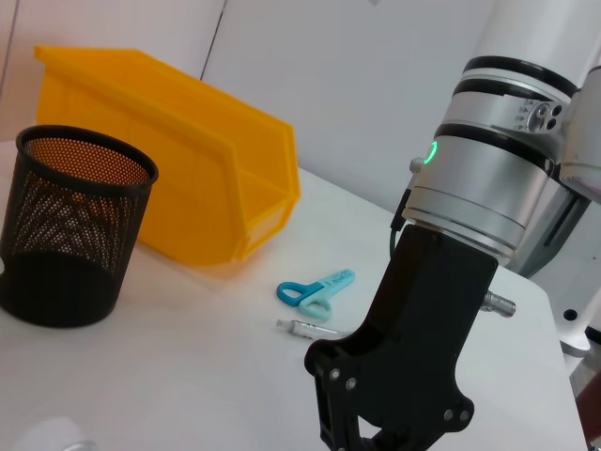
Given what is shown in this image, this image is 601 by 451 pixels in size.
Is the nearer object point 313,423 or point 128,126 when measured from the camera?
point 313,423

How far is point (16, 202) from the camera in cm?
33.3

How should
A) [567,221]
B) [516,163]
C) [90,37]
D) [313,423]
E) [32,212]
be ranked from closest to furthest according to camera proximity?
[516,163], [32,212], [313,423], [90,37], [567,221]

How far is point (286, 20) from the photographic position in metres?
0.84

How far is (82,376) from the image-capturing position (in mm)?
332

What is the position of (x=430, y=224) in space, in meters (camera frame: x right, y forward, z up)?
(0.063, 0.266, 0.002)

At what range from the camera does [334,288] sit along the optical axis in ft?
1.76

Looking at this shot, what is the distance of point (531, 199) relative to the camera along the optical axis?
0.26 meters

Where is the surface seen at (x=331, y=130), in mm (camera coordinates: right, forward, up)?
(56, 868, 149)

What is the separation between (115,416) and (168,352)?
68 mm

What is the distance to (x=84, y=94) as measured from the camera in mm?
451

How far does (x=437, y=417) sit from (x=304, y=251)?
344mm

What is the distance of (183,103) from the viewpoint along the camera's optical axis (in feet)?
1.85

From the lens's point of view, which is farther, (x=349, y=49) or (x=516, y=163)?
(x=349, y=49)

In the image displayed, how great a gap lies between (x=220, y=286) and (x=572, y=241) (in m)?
1.85

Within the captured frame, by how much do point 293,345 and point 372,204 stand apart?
0.43 m

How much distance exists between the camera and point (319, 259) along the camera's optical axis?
1.965 ft

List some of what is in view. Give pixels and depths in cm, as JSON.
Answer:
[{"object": "bin", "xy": [170, 179], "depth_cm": 45.4}, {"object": "pen holder", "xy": [76, 226], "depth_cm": 33.4}, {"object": "scissors", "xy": [315, 287], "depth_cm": 52.4}]
